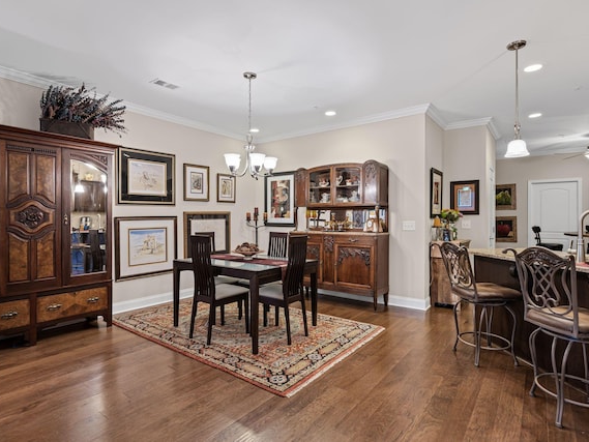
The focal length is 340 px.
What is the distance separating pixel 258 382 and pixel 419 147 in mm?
3563

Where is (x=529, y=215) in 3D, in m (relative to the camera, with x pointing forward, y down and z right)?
(7.46, -0.12, 5.19)

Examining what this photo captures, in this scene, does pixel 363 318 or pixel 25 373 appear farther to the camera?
pixel 363 318

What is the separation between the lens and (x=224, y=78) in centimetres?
363

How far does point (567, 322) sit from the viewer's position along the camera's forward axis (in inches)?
79.8

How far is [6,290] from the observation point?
123 inches

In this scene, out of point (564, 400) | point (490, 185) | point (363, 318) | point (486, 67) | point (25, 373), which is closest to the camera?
point (564, 400)

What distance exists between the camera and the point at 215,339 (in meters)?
3.44

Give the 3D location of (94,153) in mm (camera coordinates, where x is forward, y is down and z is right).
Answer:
(3710, -725, -2150)

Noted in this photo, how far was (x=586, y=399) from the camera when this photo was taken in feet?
7.52

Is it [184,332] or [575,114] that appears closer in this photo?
[184,332]

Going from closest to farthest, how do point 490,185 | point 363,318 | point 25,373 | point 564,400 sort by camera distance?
point 564,400 < point 25,373 < point 363,318 < point 490,185

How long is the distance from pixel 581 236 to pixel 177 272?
368 cm

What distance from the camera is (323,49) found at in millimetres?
2996

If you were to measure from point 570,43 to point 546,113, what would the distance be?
92.1 inches

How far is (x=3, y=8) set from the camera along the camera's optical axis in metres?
2.46

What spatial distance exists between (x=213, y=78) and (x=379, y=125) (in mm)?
2454

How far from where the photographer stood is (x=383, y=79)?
363cm

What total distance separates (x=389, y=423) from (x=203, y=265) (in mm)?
2132

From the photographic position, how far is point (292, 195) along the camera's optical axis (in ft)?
19.3

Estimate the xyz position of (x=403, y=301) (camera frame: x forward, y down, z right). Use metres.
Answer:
(4.71, 1.12, 1.51)

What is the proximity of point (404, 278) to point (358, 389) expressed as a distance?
8.25 ft

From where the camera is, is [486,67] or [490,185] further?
[490,185]
